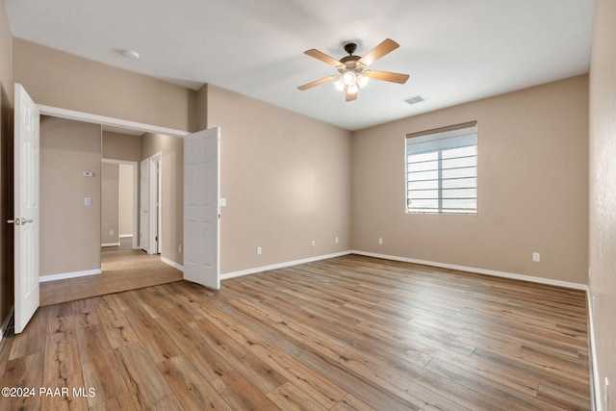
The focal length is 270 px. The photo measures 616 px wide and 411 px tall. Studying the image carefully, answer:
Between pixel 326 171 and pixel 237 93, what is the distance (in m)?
2.45

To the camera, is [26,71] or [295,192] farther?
[295,192]

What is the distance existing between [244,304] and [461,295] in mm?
2629

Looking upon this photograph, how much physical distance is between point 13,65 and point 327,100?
384 cm

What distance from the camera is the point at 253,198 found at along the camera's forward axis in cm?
459

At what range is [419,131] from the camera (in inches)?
208

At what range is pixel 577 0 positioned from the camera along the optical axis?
7.54ft

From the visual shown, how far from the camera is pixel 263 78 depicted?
382cm

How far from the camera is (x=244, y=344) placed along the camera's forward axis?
222 cm

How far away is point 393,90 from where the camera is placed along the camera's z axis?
4145mm

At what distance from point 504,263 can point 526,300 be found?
1.19 metres

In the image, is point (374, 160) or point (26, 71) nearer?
point (26, 71)

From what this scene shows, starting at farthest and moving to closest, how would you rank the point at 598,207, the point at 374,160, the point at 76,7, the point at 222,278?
the point at 374,160 > the point at 222,278 > the point at 76,7 > the point at 598,207

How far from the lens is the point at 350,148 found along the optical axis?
651cm

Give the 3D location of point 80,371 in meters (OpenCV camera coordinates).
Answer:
(-1.54, 1.12, 1.85)

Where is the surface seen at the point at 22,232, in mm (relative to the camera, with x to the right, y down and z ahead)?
(-2473, 233, 2371)

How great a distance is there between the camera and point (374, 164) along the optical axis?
237 inches

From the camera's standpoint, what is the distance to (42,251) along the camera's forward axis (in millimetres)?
4070

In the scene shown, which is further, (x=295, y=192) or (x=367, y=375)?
(x=295, y=192)

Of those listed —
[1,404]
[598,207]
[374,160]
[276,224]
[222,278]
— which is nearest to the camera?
[1,404]

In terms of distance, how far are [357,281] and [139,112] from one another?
3.86m

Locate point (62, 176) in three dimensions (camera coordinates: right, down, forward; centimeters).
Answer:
(-382, -45, 425)

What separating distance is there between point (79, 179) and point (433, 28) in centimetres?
537
